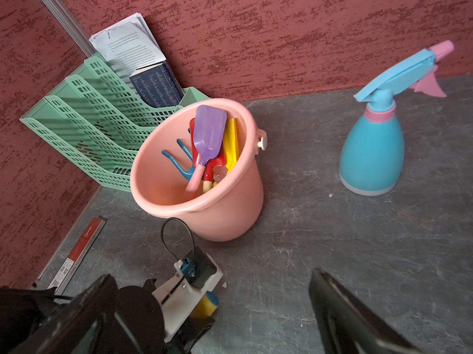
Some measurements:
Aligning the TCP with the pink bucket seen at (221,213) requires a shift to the right.
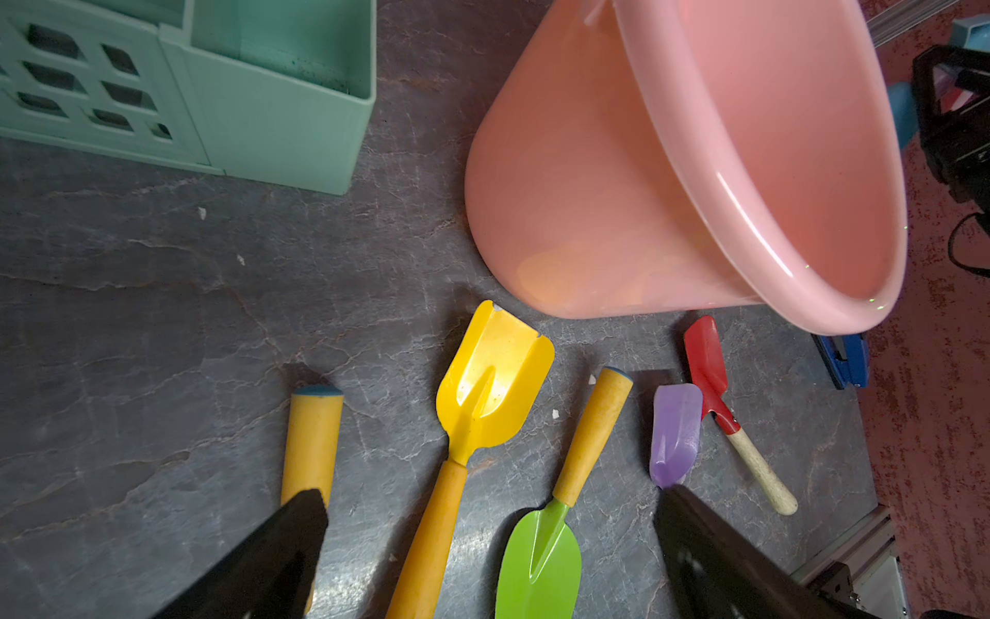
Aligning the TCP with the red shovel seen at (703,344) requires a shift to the right.
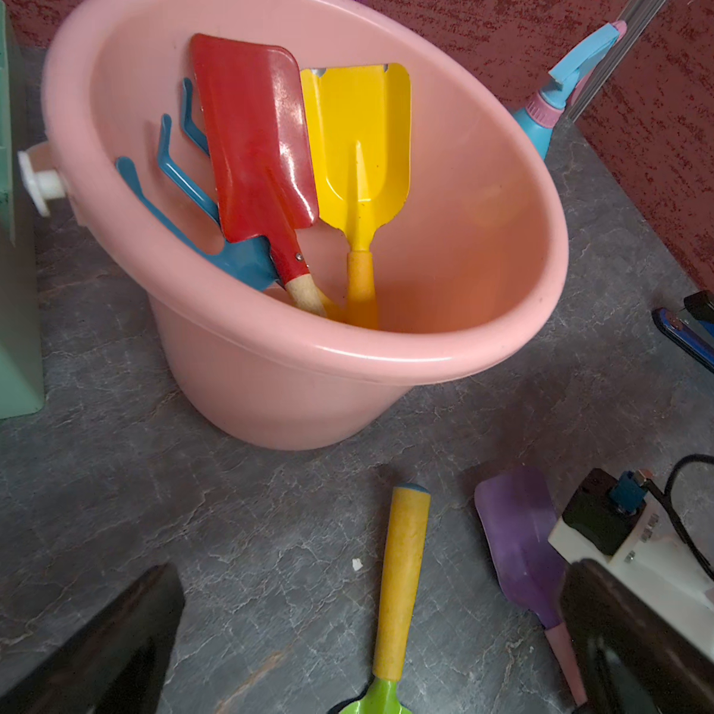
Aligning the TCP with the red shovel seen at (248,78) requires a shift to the left.
